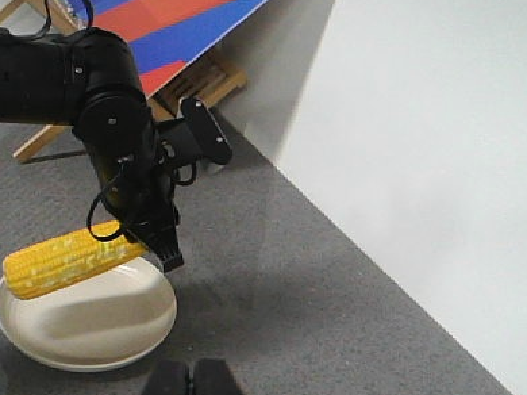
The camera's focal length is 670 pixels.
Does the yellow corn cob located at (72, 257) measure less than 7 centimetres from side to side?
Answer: Yes.
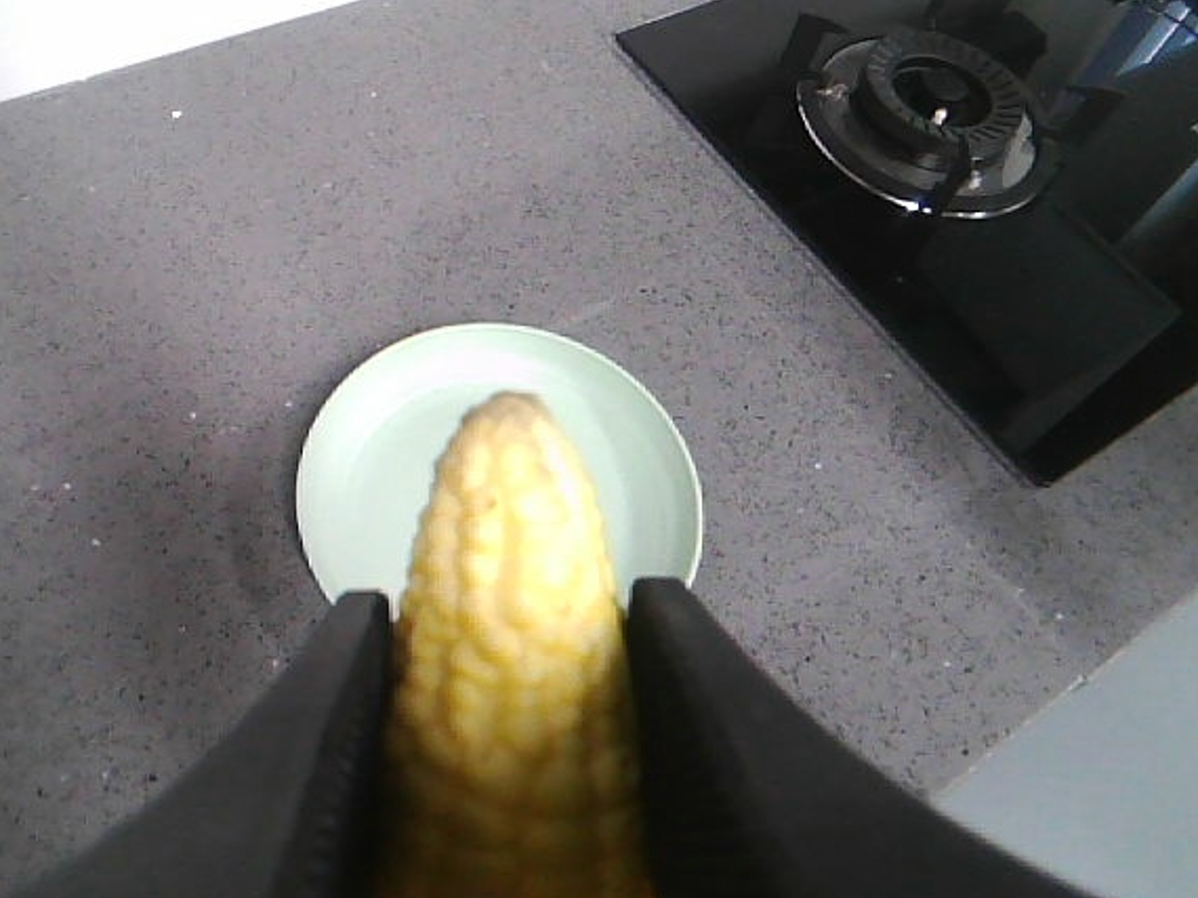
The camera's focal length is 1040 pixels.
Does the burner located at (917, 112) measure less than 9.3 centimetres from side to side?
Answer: No.
